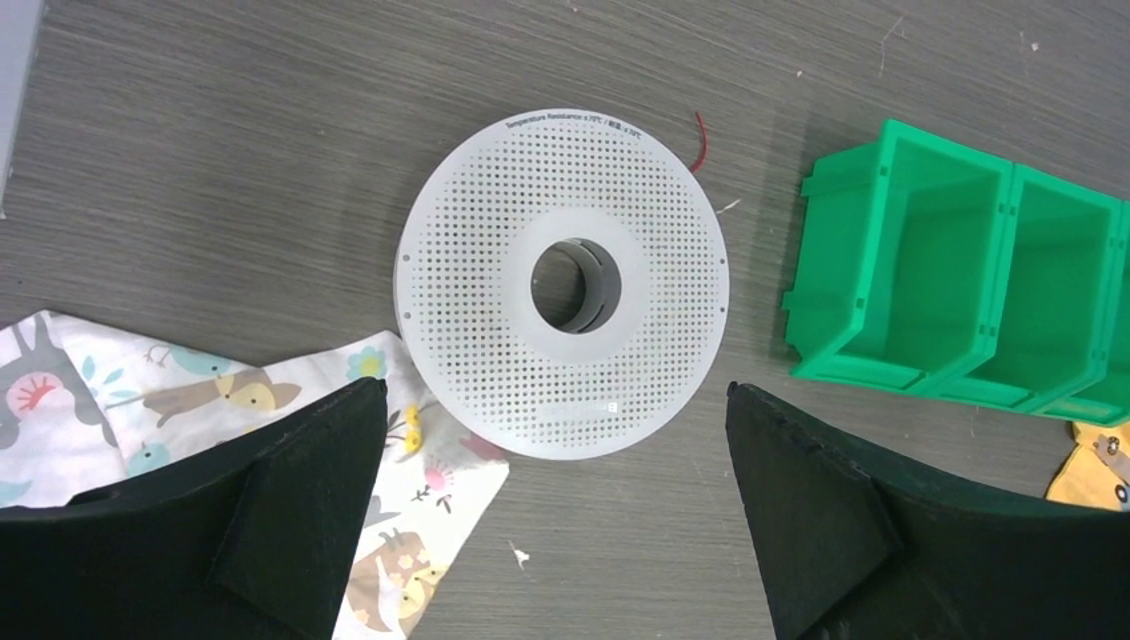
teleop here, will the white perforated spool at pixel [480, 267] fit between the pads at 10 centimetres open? No.
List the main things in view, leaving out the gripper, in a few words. Spool, patterned cloth, green bins, yellow item
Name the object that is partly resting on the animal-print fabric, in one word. Spool
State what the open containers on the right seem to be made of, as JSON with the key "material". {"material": "plastic"}
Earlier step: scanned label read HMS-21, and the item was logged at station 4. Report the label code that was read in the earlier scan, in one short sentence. The scanned label read HMS-21.
